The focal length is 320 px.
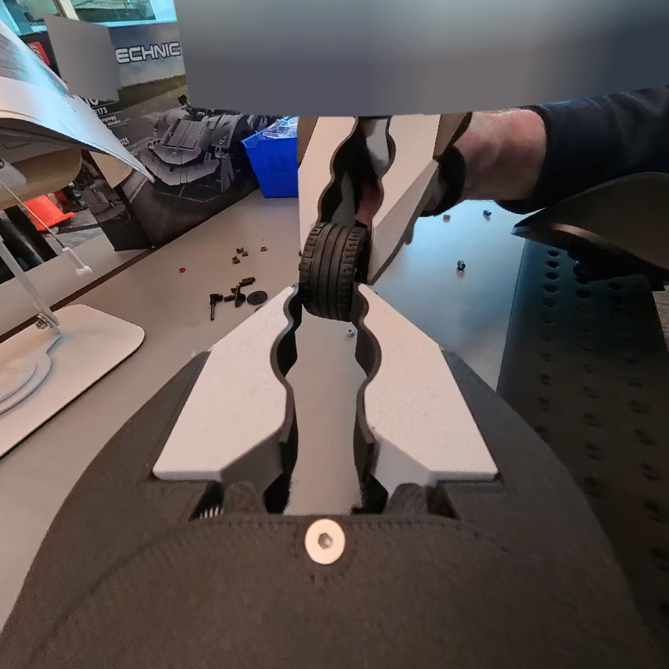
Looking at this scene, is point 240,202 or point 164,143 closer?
point 164,143

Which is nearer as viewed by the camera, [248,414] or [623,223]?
[248,414]

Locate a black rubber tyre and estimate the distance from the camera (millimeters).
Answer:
(332,273), 128 millimeters

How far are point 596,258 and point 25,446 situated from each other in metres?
0.450

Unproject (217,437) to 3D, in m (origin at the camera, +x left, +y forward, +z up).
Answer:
(0.026, 0.070, -0.022)

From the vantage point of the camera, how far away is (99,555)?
0.171 ft

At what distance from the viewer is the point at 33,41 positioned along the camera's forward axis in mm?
323

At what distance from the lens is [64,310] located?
0.387 meters

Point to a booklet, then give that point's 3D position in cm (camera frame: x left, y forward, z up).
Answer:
[8,74], at (25.0, 22.9, 19.9)

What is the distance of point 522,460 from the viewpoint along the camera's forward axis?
0.220ft

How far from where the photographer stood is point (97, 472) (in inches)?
2.47

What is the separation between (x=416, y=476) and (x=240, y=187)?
662mm

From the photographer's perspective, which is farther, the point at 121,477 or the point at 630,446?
the point at 630,446

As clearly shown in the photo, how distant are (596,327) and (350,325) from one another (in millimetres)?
195

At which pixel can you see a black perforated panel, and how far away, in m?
[586, 392], 0.211 m

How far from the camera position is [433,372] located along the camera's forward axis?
8.7 cm

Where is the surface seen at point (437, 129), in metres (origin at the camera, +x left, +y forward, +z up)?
(-0.048, 0.149, 0.099)

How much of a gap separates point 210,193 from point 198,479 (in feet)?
1.973

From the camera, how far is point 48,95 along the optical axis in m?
0.254

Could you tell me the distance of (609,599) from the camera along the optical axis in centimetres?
4.9
